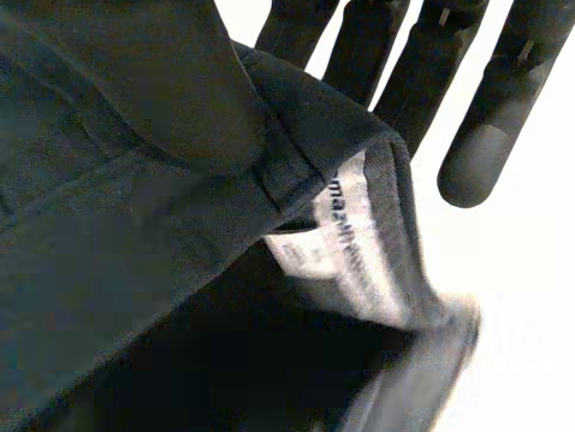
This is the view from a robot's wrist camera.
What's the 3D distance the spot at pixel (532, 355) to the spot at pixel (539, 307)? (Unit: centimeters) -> 6.2 centimeters
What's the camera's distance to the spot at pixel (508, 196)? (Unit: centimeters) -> 60.8 centimeters
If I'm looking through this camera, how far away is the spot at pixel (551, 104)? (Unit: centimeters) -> 59.4 centimeters
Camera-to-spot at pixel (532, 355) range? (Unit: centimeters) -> 58.9 centimeters
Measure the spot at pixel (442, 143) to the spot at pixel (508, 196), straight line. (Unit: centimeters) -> 11.3 centimeters
